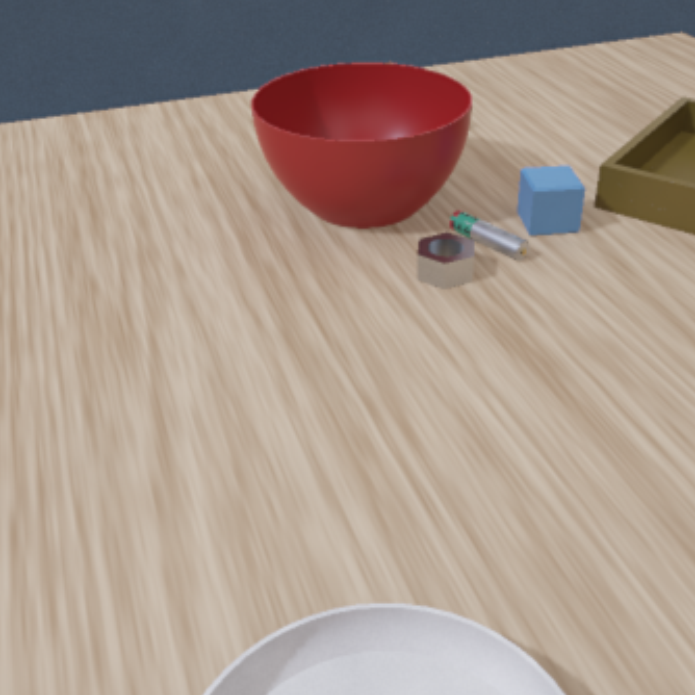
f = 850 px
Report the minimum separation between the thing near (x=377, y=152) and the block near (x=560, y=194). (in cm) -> ~3 centimetres
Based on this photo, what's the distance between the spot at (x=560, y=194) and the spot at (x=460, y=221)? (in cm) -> ~5 centimetres
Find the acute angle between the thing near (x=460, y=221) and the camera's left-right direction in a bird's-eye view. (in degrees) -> ~50°
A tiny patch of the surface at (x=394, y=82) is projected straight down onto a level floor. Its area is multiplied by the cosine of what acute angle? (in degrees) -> ~85°
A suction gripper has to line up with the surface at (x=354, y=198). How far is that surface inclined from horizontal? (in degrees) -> ~64°
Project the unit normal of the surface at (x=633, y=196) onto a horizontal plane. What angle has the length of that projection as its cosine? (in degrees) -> ~0°
